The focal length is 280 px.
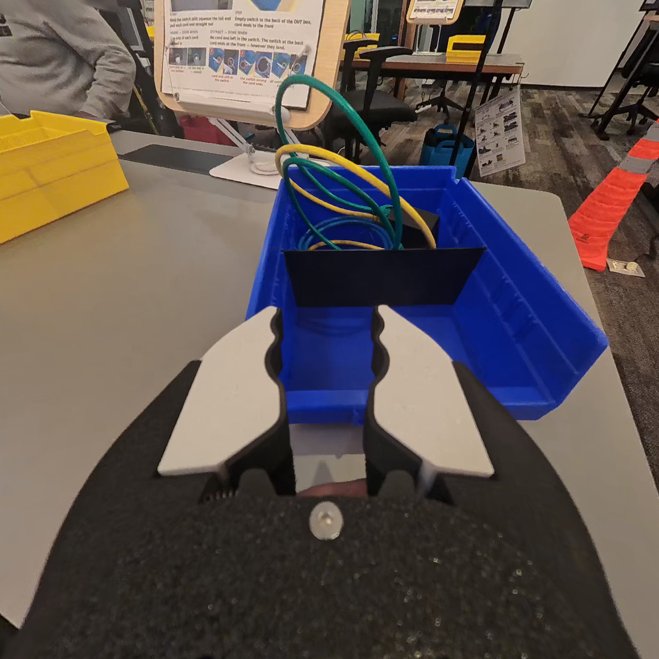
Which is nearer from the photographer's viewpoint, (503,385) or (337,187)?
(503,385)

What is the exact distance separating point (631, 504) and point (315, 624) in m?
0.276

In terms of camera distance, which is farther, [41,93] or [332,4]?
[41,93]

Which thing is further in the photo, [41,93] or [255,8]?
[41,93]

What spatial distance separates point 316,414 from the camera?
191mm

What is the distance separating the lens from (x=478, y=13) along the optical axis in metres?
1.938

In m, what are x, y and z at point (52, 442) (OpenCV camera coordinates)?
(-0.221, 0.091, 0.221)

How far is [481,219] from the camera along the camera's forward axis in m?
0.280

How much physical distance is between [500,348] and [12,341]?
48.1cm

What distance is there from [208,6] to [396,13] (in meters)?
4.183

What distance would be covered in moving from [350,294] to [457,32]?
287.6 centimetres

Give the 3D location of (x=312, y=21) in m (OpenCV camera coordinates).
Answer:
(-0.024, -0.426, 0.382)

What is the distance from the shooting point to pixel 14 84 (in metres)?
0.761

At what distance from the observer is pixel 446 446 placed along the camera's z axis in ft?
0.217

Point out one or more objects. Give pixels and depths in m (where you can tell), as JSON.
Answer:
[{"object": "person", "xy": [64, 60], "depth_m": 0.809}, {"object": "dark divider", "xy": [381, 278], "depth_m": 0.287}, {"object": "orange cone", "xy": [613, 199], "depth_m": 1.297}, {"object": "yellow bin", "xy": [53, 171], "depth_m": 0.424}, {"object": "blue bin", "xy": [506, 356], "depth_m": 0.232}, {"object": "yellow cord", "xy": [341, 160]}]

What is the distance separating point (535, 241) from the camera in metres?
0.417

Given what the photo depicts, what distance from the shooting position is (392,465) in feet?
0.232

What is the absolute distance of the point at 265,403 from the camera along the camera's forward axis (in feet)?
0.250
